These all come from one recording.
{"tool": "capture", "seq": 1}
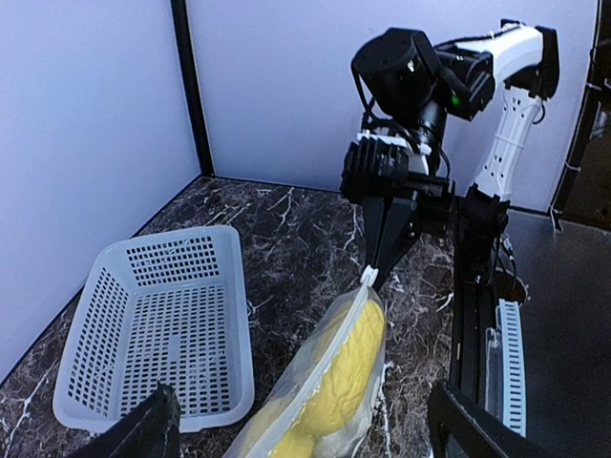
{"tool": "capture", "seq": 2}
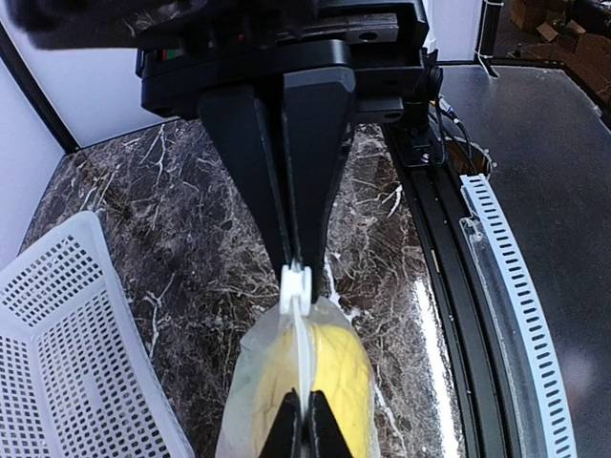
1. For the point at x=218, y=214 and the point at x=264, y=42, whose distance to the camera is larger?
The point at x=218, y=214.
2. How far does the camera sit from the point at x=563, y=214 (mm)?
355 mm.
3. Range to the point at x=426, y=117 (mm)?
444 mm.
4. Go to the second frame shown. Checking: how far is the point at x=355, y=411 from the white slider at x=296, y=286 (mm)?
51 mm.
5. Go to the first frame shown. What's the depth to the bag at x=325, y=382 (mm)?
195 mm.
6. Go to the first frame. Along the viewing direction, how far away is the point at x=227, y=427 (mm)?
376 mm.
